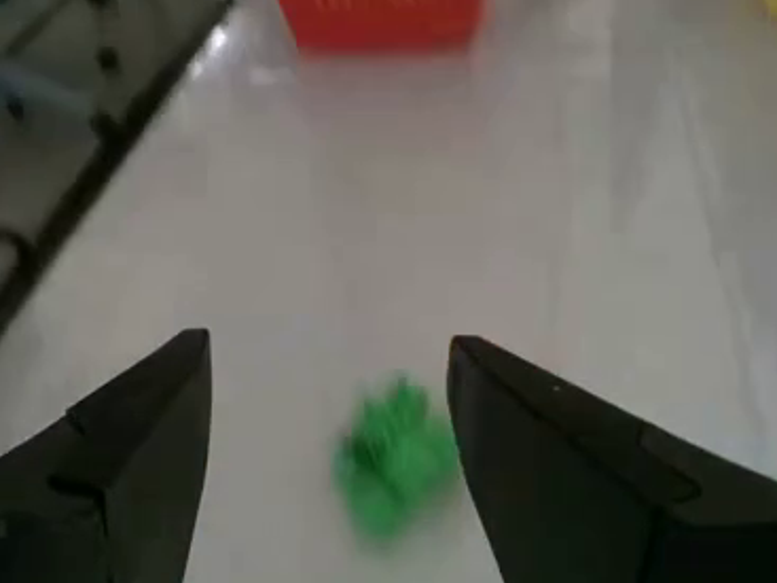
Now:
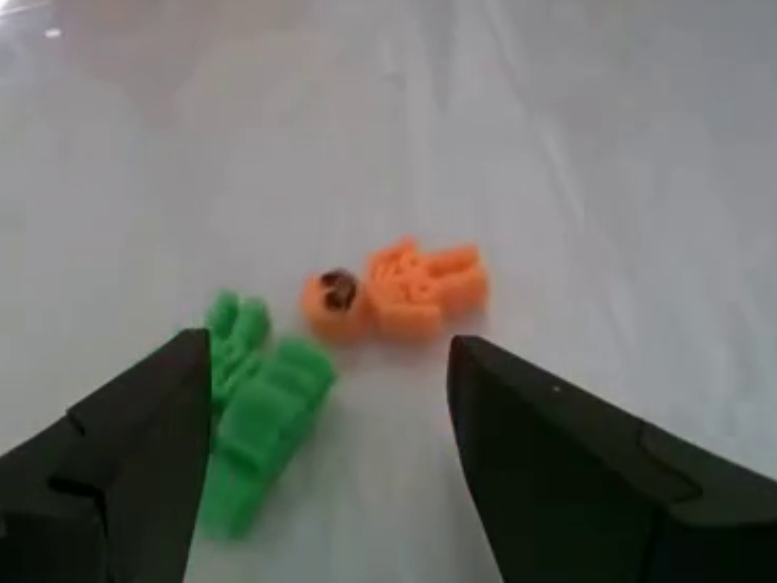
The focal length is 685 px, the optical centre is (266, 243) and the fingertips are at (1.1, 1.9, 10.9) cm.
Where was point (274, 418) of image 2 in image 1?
[420, 471]
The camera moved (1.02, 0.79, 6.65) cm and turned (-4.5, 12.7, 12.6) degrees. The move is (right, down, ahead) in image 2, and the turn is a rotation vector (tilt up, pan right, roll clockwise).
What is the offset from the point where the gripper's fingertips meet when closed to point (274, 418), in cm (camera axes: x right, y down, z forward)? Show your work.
Match in image 1: (420, 471)
Lens distortion: small
Corrected for the turn = (420, 471) rotated by (4.5, -12.7, -12.6) degrees = (303, 386)
Shift in y = 386 - 418 = -32 px
Pixels from centre = 386 - 243 = 143 px
Depth = (focal length · move down - pixels from centre · move ahead) / shift = (685 · 0.79 - 143 · 6.65) / (-32) = (541.15 - 950.95) / (-32) = -409.8 / (-32) = 12.8 cm
Right of the camera = (x - centre x) · depth / focal length = (274 - 266) · 12.8 / 685 = 0.1 cm
Down from the camera = (y - centre y) · depth / focal length = (418 - 243) · 12.8 / 685 = 3.3 cm
Offset = (right, down, depth) - fingertips = (0.1, 3.3, 12.8) - (1.1, 1.9, 10.9) = (-1.0, 1.4, 1.9) cm
Would the fingertips close on that exact spot? no
